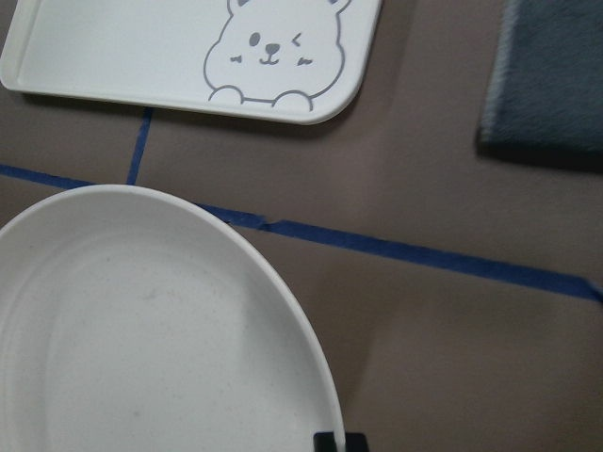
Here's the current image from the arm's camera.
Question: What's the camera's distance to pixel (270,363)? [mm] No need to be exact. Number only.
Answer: 174

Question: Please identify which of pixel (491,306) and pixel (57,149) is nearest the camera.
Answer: pixel (491,306)

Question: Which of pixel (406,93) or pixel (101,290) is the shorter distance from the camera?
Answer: pixel (101,290)

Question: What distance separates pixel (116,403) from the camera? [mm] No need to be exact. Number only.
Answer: 199

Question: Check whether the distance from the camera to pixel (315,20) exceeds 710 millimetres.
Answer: no

